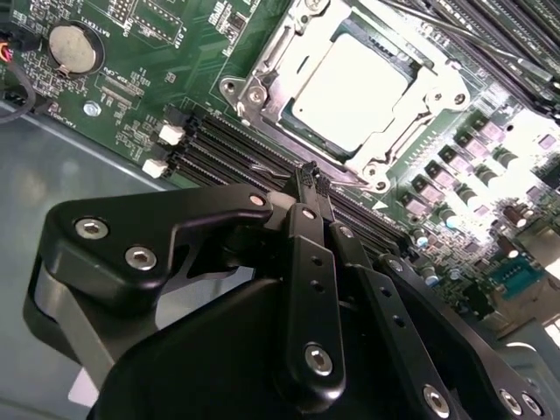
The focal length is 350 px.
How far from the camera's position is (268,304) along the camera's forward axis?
0.083m

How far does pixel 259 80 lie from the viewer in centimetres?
15.6

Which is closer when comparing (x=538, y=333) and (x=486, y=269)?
(x=538, y=333)

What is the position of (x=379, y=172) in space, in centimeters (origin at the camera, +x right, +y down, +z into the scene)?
(5.2, -1.8, 17.9)

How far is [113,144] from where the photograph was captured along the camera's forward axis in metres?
0.180

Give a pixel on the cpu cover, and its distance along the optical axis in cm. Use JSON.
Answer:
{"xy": [442, 83], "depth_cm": 15.7}

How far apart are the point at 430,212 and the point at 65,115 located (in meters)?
0.201

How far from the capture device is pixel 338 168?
18.2 cm

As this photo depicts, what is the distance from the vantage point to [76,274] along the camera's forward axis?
0.069 metres

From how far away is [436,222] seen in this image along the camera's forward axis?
20.1 cm

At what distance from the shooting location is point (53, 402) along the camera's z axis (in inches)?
10.53

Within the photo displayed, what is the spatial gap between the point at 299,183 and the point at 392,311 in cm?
7.3

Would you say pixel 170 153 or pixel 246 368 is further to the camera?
pixel 170 153

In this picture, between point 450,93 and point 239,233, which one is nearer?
point 239,233

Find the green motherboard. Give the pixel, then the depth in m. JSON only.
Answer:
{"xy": [149, 52], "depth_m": 0.156}

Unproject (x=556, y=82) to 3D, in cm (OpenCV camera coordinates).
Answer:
(12.6, -5.6, 15.5)

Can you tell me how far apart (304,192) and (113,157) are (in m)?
0.107

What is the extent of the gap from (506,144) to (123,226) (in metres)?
0.183

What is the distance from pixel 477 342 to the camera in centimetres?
9.4
